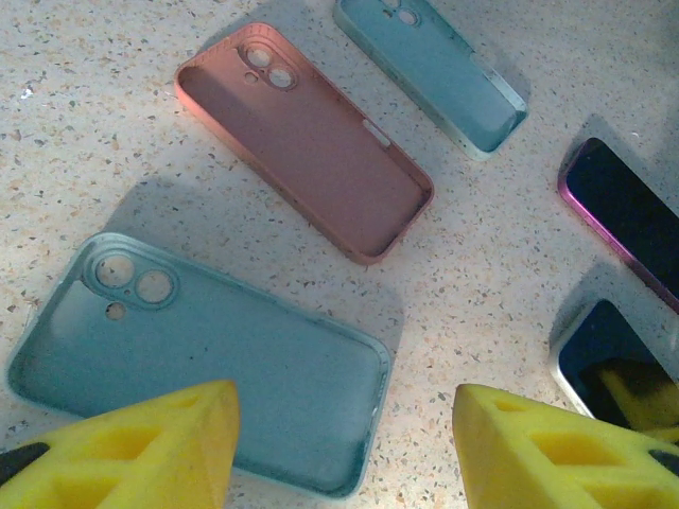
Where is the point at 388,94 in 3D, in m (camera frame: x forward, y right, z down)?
(0.274, 0.033, -0.106)

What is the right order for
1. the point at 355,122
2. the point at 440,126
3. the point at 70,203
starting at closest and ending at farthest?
the point at 70,203 → the point at 355,122 → the point at 440,126

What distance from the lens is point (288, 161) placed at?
23.0cm

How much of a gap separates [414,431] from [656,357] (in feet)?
0.627

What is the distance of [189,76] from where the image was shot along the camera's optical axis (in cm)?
22.4

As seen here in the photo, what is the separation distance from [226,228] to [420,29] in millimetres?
217

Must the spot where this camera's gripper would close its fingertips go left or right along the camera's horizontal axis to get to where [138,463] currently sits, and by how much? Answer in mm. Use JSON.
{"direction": "left", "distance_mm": 30}

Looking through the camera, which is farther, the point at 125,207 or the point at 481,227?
the point at 481,227

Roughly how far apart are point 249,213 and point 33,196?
96 mm

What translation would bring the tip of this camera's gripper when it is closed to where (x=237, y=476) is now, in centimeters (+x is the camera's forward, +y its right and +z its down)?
(7.8, -4.4, 5.9)

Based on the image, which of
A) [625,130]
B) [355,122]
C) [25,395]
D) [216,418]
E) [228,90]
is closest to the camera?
[216,418]

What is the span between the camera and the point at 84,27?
21.8cm

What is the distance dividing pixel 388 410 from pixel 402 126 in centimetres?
17.4

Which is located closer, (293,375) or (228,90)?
(293,375)

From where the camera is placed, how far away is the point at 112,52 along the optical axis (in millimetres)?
219

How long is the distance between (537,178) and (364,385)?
199mm

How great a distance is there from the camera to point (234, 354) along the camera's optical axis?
0.615 feet

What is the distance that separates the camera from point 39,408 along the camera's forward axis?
0.511ft

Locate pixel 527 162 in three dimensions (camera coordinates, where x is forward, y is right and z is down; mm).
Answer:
(298, 136, -66)

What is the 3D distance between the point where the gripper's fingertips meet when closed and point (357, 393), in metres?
0.112

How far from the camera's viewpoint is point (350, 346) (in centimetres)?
20.6

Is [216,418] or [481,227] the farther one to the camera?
[481,227]

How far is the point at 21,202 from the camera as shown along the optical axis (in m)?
0.180

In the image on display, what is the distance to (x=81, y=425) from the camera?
7.0cm

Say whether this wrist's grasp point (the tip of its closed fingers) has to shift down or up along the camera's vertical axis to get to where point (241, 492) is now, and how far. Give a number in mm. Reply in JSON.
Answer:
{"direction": "down", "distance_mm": 65}

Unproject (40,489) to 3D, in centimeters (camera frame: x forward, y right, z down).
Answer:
(5.5, -4.0, 3.2)

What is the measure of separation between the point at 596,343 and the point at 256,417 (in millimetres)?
208
